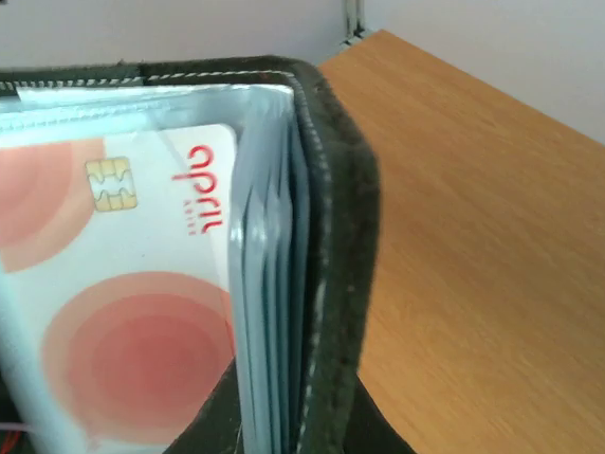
Please determine how far apart the surface at (549, 54) and the surface at (383, 377) are. I need it in centimetres. Leave out the unit. Answer: 47.0
Please determine how far apart the surface at (462, 448) and the surface at (531, 435) are. I need it in centimetres. Leave out the unit. Answer: 6.4
Please determine how far apart the surface at (506, 23) and the surface at (549, 97) are. I need it in centimetres. Leave out the unit. Answer: 12.1
What's the depth to the surface at (531, 435) in centimetres? Leave out the unit. Answer: 39.4
Which is the more faraway one, the surface at (549, 54) or the surface at (462, 448)? Answer: surface at (549, 54)
